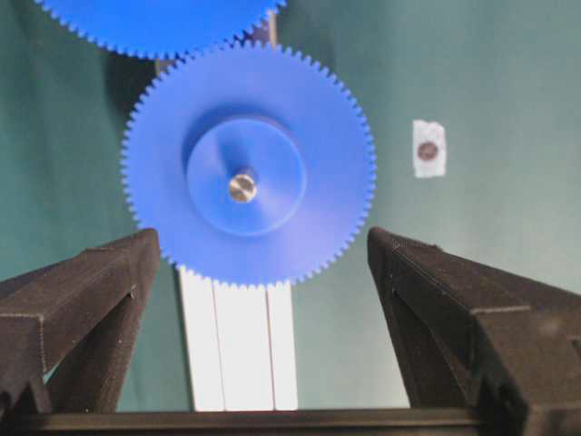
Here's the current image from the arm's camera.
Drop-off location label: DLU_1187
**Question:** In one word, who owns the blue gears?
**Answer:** Unknown

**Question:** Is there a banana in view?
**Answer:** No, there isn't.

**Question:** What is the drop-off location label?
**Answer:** DLU_1187

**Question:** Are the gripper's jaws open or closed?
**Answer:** They're open.

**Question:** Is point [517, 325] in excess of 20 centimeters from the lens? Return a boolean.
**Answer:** False

